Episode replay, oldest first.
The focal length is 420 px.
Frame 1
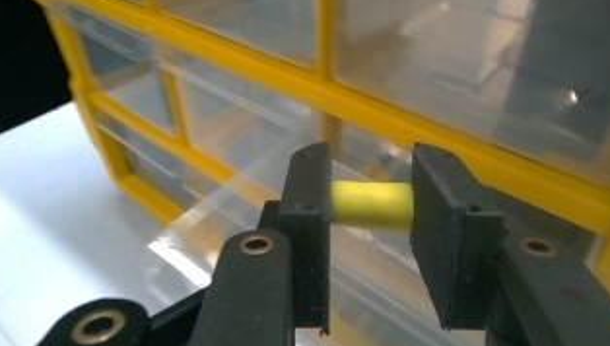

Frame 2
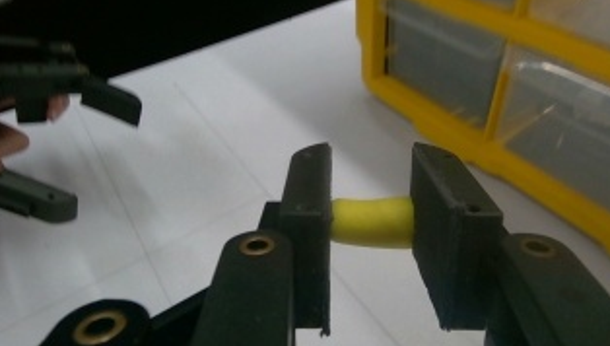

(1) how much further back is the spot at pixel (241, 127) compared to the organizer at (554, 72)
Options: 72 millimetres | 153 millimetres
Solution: 153 millimetres
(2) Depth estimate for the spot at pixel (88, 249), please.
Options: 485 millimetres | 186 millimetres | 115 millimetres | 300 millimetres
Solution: 300 millimetres
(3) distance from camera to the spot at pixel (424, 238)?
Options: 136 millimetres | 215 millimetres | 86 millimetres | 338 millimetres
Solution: 86 millimetres
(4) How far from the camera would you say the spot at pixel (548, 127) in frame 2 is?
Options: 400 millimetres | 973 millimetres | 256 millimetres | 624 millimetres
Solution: 256 millimetres
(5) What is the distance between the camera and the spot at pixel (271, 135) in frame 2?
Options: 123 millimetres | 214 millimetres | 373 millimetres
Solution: 373 millimetres
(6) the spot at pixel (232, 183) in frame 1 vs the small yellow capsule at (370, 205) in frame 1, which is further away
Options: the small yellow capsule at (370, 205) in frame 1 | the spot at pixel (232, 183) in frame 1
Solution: the spot at pixel (232, 183) in frame 1
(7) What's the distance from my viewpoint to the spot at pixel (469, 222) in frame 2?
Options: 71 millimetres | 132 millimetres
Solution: 71 millimetres
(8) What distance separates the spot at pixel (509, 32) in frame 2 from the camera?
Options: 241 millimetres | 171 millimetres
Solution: 241 millimetres
